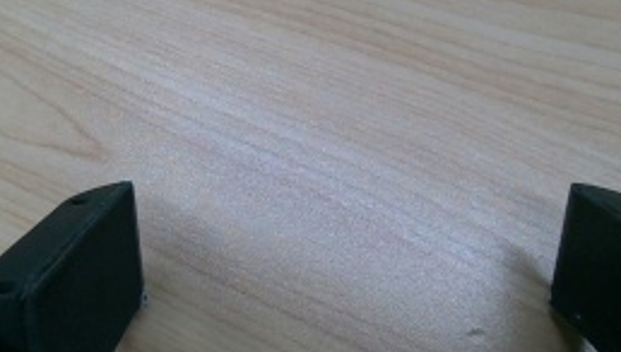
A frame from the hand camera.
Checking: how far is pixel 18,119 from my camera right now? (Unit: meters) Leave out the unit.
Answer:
0.120
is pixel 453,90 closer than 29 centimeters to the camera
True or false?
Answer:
True.
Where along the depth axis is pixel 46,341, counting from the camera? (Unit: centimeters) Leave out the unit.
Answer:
6.1
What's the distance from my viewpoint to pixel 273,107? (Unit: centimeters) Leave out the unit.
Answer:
12.3
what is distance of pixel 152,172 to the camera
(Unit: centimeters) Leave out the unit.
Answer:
11.4
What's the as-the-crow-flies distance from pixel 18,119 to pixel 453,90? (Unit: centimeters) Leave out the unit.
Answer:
10.3
